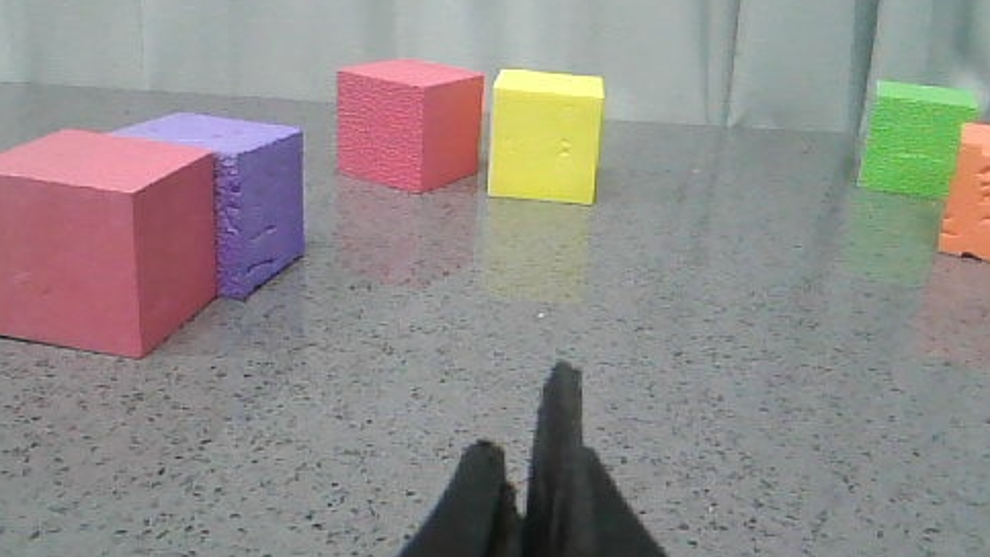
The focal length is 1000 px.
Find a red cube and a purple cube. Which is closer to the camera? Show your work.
Red cube: pixel (91, 222), depth ≈ 33.4 cm
Purple cube: pixel (259, 154), depth ≈ 40.2 cm
Compare the depths: 33.4 < 40.2
Closer: red cube
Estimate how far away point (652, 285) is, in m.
0.456
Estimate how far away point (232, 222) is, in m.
0.395
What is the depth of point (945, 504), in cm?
30.4
